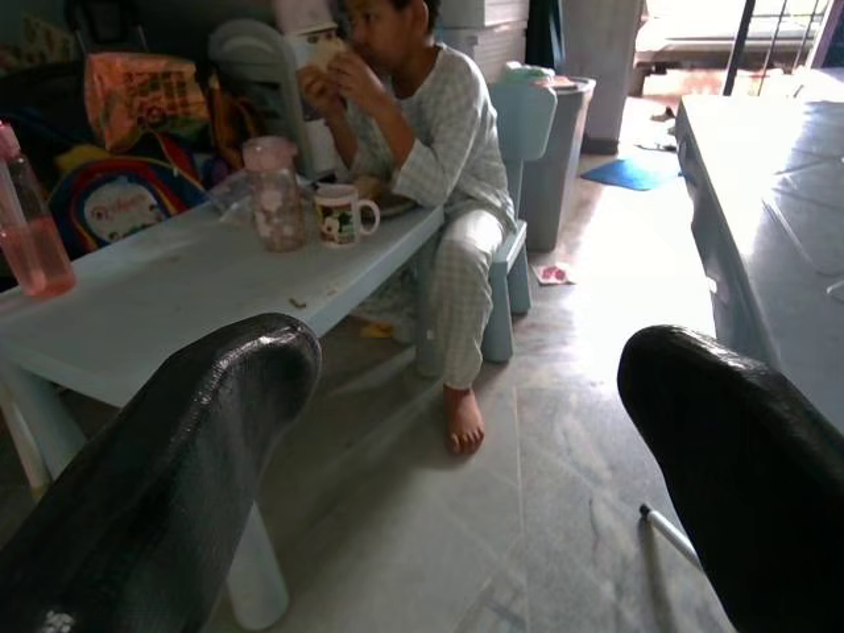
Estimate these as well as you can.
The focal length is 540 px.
Operator: Hey, how wide's the bottle seen at column 268, row 154 in m?
Robot: 0.076
Operator: What's the physical length of the bottle seen at column 268, row 154 in m?
Robot: 0.194
